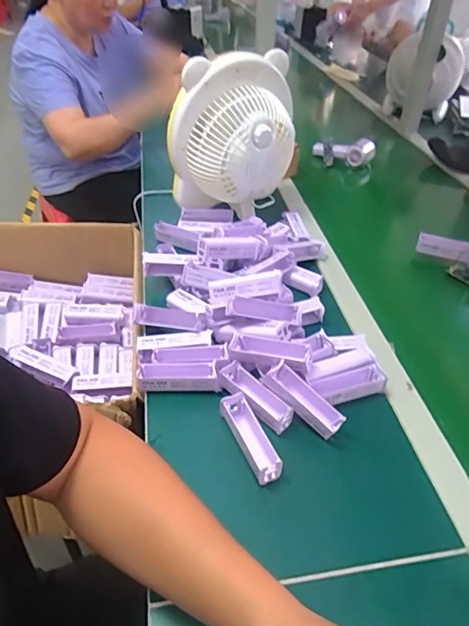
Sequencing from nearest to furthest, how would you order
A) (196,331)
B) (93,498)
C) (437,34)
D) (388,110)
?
(93,498) → (196,331) → (437,34) → (388,110)

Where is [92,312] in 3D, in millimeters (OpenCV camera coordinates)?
(-253, -1, 814)

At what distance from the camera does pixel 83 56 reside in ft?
4.150

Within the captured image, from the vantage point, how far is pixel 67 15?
3.924 feet

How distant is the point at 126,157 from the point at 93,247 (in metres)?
0.674

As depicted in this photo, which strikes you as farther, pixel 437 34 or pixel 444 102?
pixel 444 102

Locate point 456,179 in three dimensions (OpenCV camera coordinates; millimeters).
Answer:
(539, -324, 1110)

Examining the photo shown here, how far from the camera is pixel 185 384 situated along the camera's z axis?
1.847 ft

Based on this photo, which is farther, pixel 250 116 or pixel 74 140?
pixel 74 140

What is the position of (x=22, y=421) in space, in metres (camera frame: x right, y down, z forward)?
(-0.159, 0.082, 0.343)

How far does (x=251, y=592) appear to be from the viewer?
31.3cm

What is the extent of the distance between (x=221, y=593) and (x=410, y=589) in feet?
0.626

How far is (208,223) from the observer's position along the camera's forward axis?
83.7 cm

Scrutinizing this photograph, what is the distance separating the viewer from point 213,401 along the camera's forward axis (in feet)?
1.847

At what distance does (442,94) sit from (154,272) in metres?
1.138

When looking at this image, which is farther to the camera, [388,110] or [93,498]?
[388,110]

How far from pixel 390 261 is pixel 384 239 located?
89mm

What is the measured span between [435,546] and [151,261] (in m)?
0.517

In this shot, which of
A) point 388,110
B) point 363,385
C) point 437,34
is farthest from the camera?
point 388,110

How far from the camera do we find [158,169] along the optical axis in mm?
1367

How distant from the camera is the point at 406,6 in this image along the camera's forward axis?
2.159 m

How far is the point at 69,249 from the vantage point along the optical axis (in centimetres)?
90.1

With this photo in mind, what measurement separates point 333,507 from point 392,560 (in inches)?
2.73
